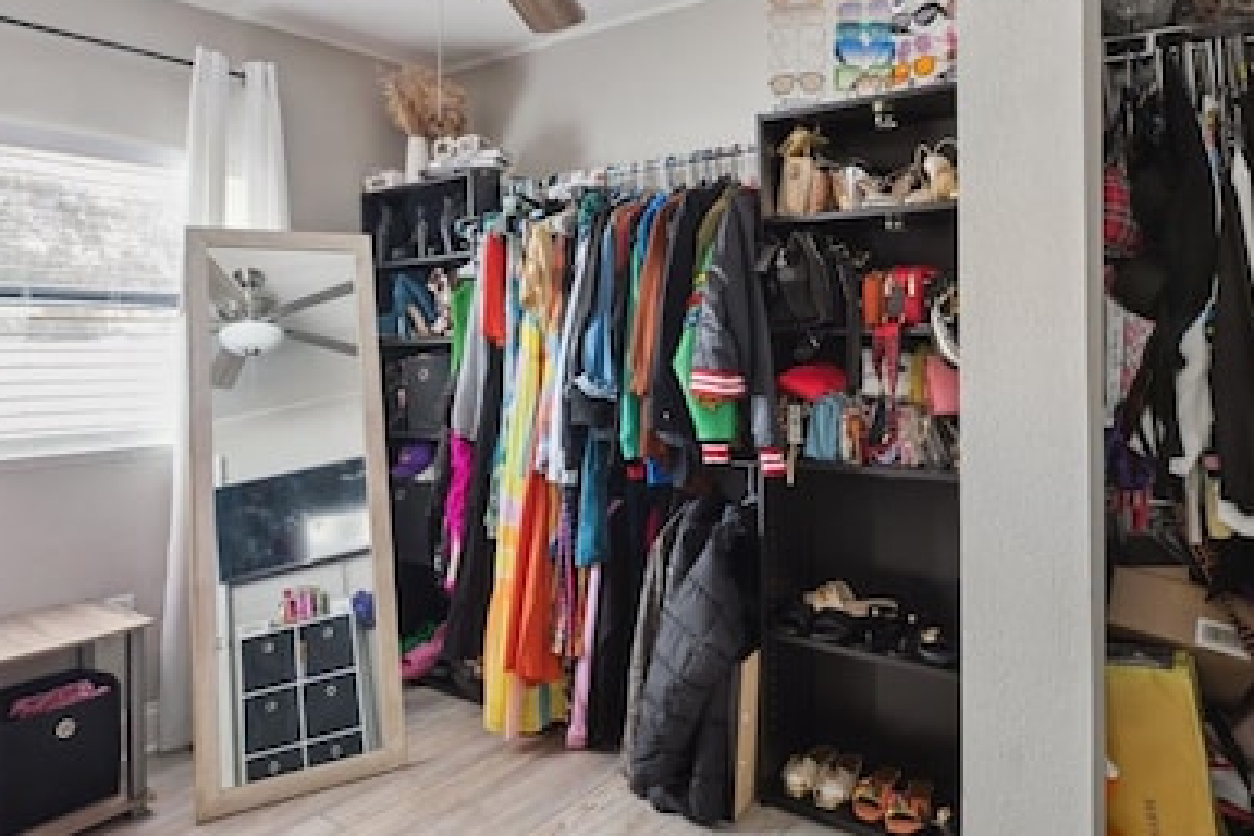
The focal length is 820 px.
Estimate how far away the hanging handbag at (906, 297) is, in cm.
209.2
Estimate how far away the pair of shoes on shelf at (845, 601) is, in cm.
228.3
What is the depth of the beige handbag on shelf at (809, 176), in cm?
225.2
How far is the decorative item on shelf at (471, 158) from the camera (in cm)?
307.6
